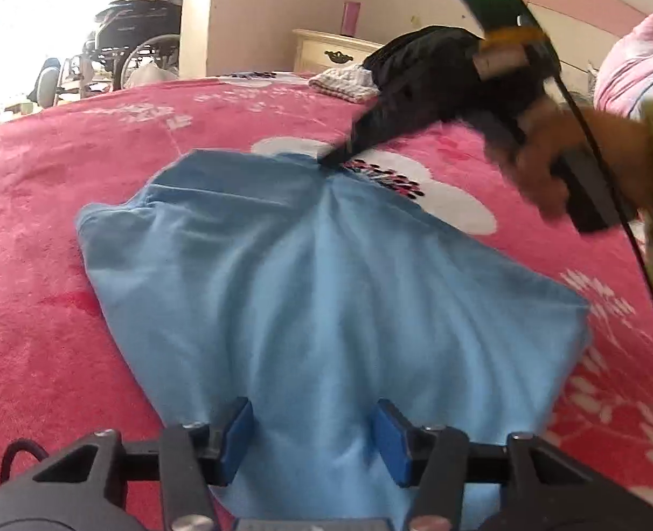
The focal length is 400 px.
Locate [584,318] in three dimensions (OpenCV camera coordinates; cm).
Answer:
(15.6, 2.8, 20.5)

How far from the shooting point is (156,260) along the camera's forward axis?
8.23 inches

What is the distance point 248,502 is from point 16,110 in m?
3.04

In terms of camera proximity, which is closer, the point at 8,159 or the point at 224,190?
the point at 224,190

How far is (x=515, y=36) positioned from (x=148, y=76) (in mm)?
1875

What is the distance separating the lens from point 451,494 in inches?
2.49

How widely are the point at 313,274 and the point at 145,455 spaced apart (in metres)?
0.14

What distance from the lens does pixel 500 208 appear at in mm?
383

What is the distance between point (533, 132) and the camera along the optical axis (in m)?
0.20

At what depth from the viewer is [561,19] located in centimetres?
106.1

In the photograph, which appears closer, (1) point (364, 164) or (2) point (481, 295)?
(2) point (481, 295)

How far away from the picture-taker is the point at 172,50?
1.68 meters

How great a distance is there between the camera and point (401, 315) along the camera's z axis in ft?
0.65

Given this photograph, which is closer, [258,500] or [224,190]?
[258,500]

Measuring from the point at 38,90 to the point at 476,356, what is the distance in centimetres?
235.4

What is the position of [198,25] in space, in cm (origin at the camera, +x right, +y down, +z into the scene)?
(-54.3, -107.3, 146.8)

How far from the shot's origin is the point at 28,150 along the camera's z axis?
0.36 metres

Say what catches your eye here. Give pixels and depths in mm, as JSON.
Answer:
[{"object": "light blue garment", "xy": [308, 279], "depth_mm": 210}, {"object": "pink flowered blanket", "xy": [13, 205], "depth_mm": 269}, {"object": "cream nightstand", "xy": [330, 51], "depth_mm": 1457}]
